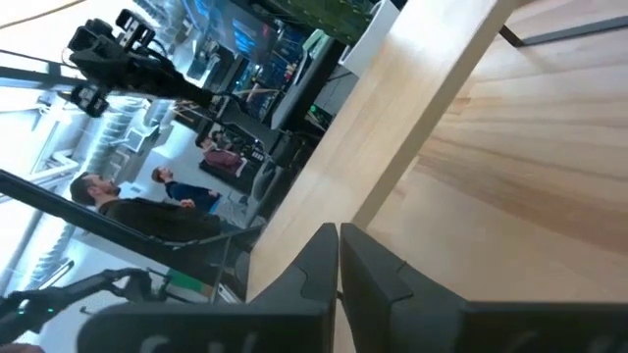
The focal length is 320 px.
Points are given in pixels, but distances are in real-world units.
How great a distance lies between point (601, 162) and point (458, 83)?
136mm

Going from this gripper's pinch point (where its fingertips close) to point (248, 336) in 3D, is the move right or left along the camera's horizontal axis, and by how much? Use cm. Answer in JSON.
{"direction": "left", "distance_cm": 1.8}

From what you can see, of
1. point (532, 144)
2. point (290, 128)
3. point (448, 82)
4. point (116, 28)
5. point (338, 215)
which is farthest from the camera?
point (290, 128)

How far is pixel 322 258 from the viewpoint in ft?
0.251

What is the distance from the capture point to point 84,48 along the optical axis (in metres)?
0.494

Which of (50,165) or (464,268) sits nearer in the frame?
(464,268)

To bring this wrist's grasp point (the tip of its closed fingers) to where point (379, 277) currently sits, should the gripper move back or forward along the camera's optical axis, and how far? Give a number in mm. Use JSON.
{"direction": "back", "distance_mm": 42}

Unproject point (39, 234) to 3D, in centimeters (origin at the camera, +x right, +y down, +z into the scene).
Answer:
(-310.2, 63.5, 357.9)

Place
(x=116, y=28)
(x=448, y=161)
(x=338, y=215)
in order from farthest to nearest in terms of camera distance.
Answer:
(x=116, y=28) → (x=448, y=161) → (x=338, y=215)

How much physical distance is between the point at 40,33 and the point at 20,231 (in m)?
2.188

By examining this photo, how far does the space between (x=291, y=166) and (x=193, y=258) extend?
0.339m

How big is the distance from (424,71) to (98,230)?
2.621 ft

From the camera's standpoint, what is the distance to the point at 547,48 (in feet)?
1.124

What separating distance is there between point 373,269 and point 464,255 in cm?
27.2

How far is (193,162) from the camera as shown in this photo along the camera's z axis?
11.091ft

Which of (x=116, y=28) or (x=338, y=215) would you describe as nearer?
(x=338, y=215)

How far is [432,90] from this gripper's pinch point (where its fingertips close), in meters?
0.139

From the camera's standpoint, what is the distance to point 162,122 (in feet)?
11.490

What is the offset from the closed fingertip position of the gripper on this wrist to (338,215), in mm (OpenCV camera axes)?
(8, 9, 135)

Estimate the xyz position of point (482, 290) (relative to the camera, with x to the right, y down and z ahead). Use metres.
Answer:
(0.143, 0.095, 0.268)

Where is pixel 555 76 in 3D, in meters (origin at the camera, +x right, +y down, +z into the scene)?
(0.239, -0.101, 0.311)

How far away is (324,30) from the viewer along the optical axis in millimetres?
591

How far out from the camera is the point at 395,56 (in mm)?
317

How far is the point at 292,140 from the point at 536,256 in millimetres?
556

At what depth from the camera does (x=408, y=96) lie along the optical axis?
0.236 m

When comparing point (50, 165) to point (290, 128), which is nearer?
point (290, 128)

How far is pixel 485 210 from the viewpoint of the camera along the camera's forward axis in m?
0.309
